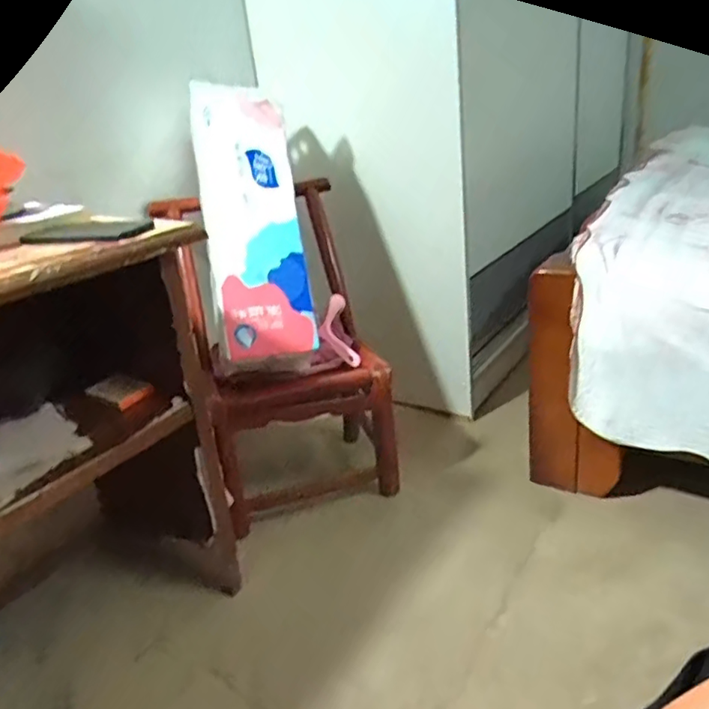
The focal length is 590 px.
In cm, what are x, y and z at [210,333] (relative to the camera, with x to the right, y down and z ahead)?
(-30.8, -4.4, 126.9)

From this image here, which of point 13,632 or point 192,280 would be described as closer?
point 13,632

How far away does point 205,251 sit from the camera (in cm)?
120.5

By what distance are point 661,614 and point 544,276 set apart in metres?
0.618

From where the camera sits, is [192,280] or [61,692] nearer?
[61,692]

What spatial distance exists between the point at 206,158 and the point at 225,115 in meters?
0.095

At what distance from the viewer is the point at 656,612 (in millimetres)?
1006

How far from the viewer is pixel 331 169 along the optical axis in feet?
4.666

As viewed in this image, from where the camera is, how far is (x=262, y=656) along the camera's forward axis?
37.71 inches

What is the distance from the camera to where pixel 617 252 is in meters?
1.072

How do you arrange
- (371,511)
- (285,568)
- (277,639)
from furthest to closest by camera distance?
(371,511), (285,568), (277,639)

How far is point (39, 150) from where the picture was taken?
1243 millimetres

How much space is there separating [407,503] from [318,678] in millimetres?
393

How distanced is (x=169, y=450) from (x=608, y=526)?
943 mm

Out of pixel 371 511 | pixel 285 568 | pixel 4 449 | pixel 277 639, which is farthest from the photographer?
pixel 371 511

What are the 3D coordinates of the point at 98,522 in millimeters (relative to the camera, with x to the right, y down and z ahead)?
(-549, 361, 1268)

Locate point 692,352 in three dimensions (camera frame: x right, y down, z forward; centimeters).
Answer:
(54.3, -0.3, 95.2)

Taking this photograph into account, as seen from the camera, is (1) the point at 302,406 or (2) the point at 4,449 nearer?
(2) the point at 4,449

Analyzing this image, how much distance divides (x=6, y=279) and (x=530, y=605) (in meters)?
0.902

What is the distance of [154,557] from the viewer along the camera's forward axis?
1166mm

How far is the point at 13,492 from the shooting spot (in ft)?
2.436

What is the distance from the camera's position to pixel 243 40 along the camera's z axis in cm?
131.3

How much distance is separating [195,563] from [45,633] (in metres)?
0.267
